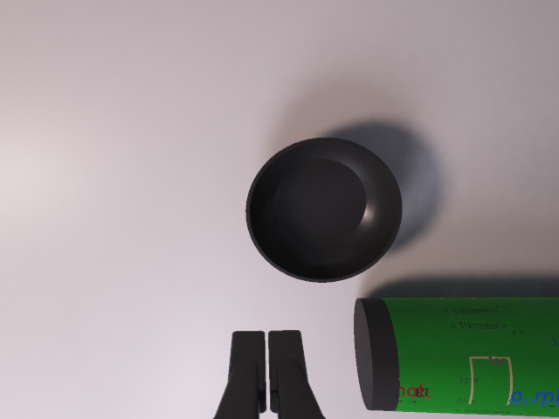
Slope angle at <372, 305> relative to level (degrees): 86
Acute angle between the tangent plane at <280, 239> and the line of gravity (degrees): 49
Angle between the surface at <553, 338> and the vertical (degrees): 35
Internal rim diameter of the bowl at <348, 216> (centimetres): 9
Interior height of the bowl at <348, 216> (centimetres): 2
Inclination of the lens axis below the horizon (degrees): 70
